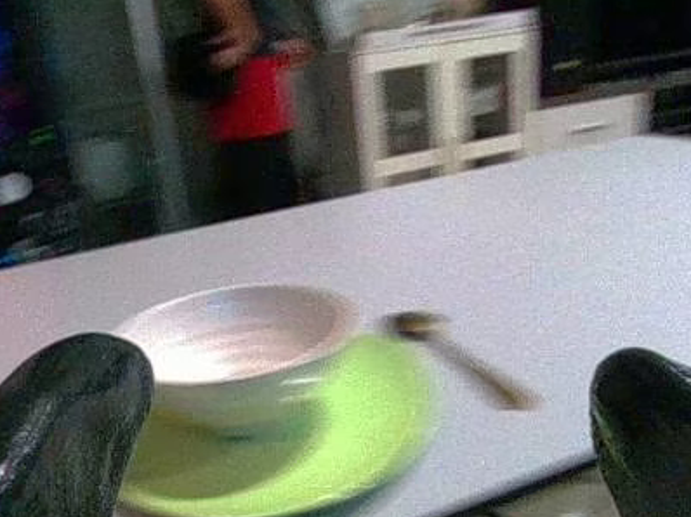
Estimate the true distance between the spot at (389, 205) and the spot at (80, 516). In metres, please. ~0.852 m
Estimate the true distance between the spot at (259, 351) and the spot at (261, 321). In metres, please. ~0.020 m
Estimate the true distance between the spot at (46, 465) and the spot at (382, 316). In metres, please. ~0.500 m
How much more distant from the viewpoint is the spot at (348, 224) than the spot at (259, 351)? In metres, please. ~0.406 m
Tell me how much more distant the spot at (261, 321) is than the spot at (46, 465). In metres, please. ~0.397 m
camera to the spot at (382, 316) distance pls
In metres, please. ~0.564 m
